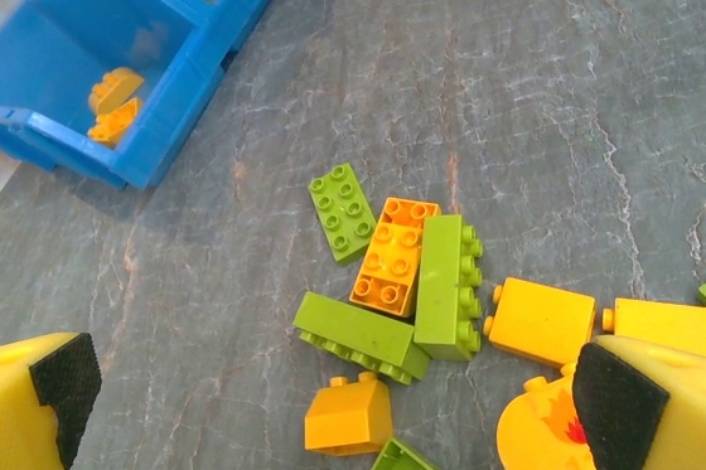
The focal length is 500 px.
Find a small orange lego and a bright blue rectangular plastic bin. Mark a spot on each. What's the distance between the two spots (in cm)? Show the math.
Small orange lego: at (349, 418), depth ≈ 21.7 cm
Bright blue rectangular plastic bin: at (97, 17), depth ≈ 47.6 cm
Difference across the image ≈ 34.9 cm
Depth difference = 47.6 - 21.7 = 25.9 cm
Total distance = √(difference across the image² + depth difference²) = √(34.9² + 25.9²) = 43.5 cm
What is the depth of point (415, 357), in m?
0.23
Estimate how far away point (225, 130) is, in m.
0.42
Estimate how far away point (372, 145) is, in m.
0.34
